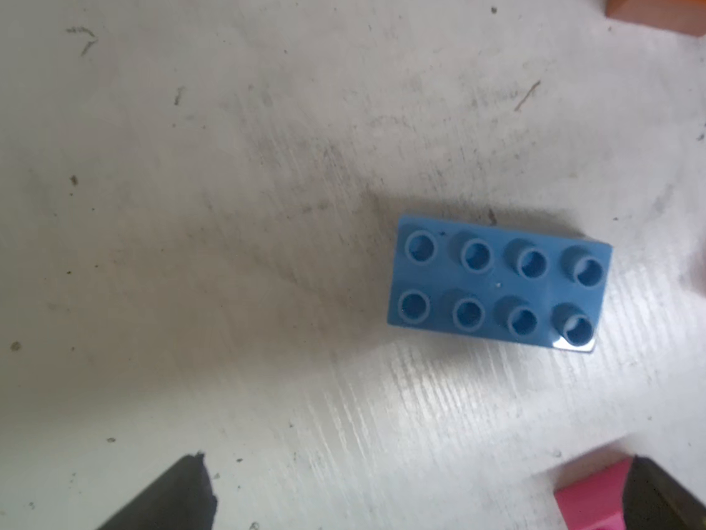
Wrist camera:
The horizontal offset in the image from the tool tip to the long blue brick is 25 mm right.
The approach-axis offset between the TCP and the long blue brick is 43 mm.
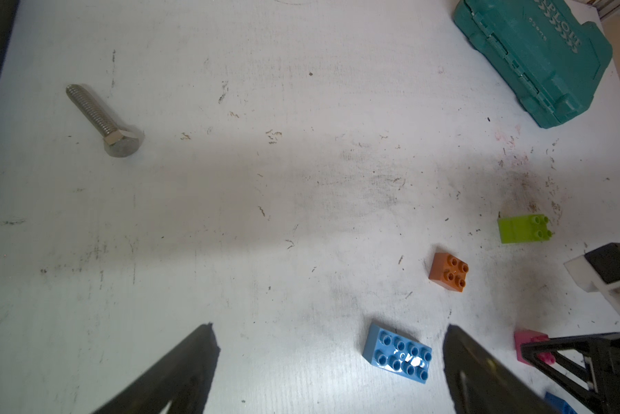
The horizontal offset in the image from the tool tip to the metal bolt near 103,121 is 190 mm left.
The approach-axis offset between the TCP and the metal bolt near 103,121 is 141 mm.
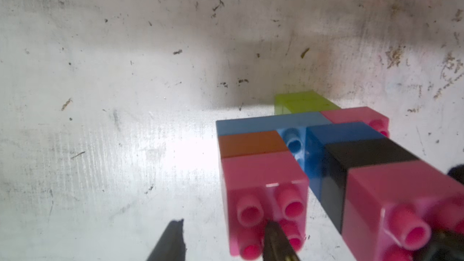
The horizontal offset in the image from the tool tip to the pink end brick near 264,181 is 15 mm right.
